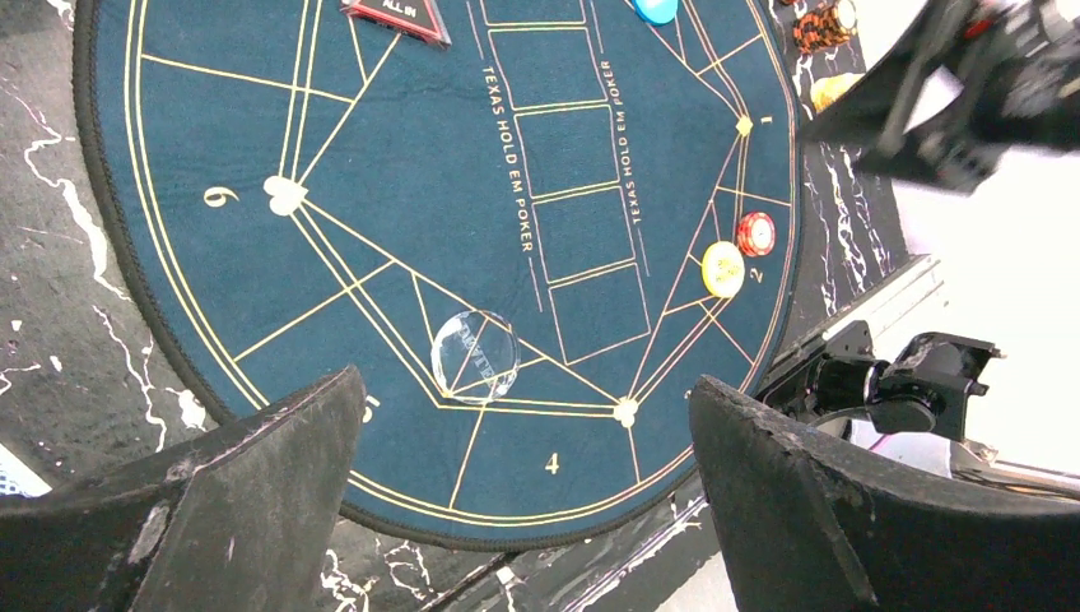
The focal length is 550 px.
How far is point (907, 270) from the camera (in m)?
0.684
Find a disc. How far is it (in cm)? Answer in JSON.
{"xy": [721, 262], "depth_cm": 49.9}
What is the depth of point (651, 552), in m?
0.465
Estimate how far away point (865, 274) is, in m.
0.636
